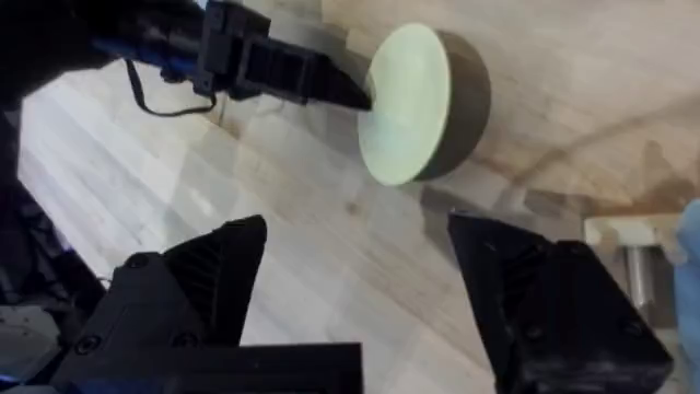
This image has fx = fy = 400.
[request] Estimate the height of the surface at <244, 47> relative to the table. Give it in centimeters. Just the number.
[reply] 10.0
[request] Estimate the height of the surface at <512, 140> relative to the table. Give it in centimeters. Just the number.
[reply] 0.0
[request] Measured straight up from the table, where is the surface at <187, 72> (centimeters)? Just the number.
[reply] 10.6
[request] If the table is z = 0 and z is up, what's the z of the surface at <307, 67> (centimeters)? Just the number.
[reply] 7.2
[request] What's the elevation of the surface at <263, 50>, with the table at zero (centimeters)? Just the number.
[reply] 9.2
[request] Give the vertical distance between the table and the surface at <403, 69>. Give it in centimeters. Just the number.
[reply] 2.3
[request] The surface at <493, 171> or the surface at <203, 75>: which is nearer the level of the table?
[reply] surface at <493, 171>
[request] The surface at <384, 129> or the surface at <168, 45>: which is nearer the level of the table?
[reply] surface at <384, 129>
